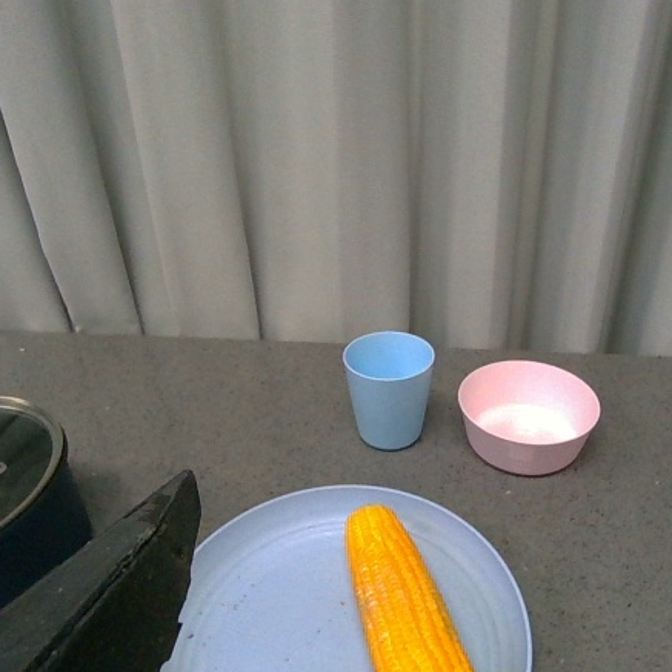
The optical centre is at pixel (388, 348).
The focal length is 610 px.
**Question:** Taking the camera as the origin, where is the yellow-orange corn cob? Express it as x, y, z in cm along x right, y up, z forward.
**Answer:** [1.7, -16.1, 31.8]

